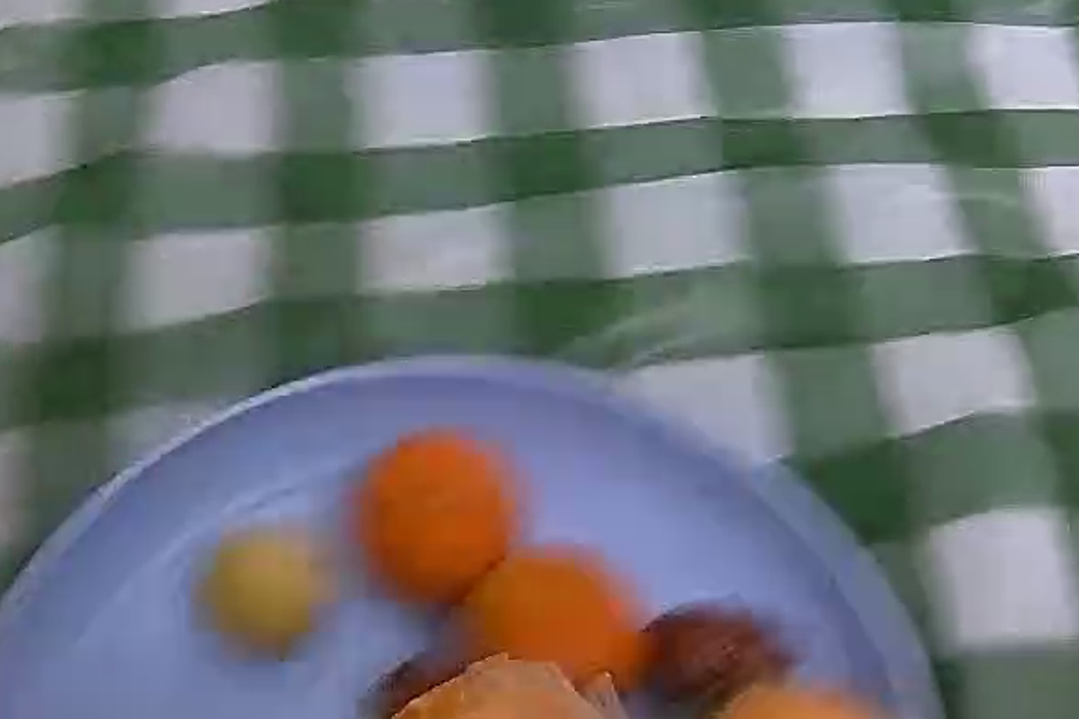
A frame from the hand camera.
[request] If this photo were placed immediately to the right of another photo, would the yellow fruit at 263,588 be closer to the join than to this photo's outer edge?
[reply] Yes
[request] A person stands across from the camera looking straight at it. To that person, is the orange at 436,498 on the left or right side of the yellow fruit at 263,588?
[reply] Left
[request] Counting pixel columns from the left edge, does the light blue plate at 108,714 come after the middle column?
[reply] No
[request] Which way should the camera pan to bring the light blue plate at 108,714 to the centre of the view, left or right?
[reply] Left
